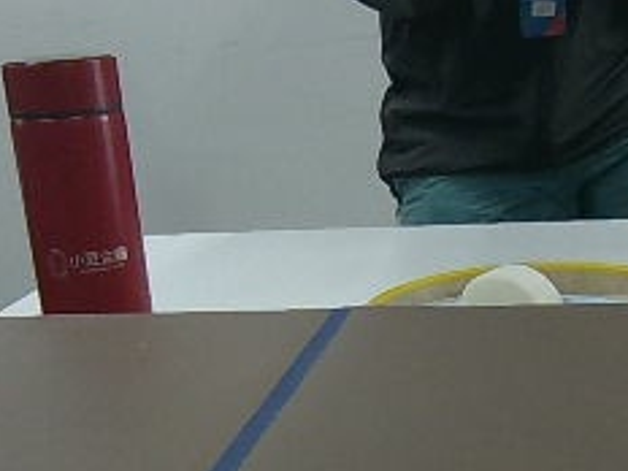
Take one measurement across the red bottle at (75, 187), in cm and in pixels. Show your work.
Physical span ~ 6.2 cm
Endpoints: (23, 196), (132, 179)
Span in pixels = sqrt((132 - 23)**2 + (196 - 179)**2) = 110 px
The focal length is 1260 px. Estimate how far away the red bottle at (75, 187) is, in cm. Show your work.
Depth = focal length * physical span / span in pixels = 1260 * 6.2 / 110 = 71.0 cm
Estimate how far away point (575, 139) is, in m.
1.493
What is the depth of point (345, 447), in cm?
46.0
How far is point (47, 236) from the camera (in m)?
0.721
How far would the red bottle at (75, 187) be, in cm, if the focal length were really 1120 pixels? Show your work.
Depth = focal length * physical span / span in pixels = 1120 * 6.2 / 110 = 63.1 cm
